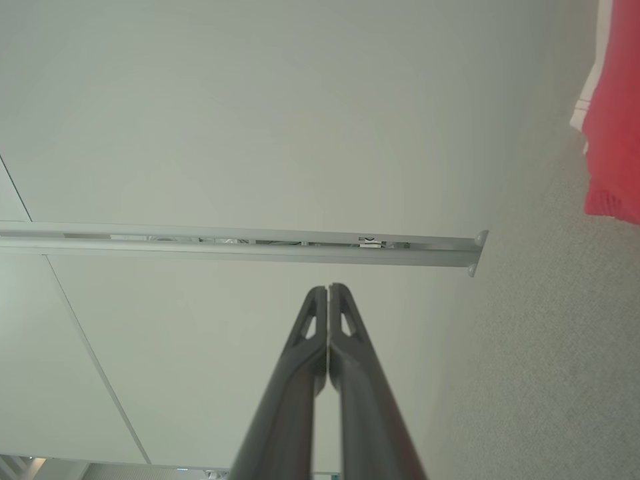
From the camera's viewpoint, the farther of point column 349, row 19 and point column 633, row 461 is point column 349, row 19.
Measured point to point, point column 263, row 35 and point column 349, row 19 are 11 centimeters apart.
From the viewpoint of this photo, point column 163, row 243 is 58 centimeters away.
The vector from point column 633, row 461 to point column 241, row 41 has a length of 56 centimeters.
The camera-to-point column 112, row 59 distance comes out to 45 centimeters.
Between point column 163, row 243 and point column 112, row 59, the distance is 28 centimeters.
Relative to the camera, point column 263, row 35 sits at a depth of 44 centimeters.
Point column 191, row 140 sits 49 centimeters from the camera.
